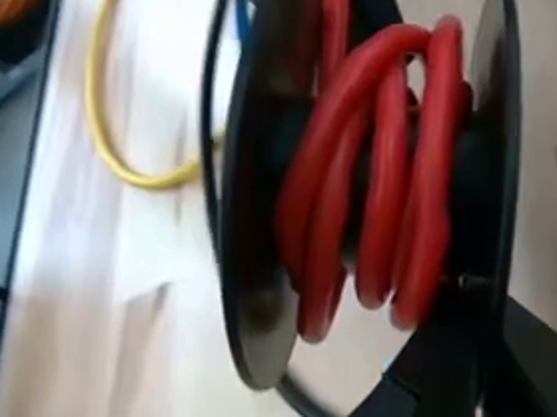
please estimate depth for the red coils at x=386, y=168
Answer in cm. It's about 9.0 cm away.
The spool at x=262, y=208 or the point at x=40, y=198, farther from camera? Probably the point at x=40, y=198.
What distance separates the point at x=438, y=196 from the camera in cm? Around 8.8 cm.
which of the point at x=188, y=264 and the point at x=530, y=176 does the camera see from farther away The point at x=188, y=264 is more distant.
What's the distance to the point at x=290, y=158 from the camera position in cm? Looks like 9.8 cm.
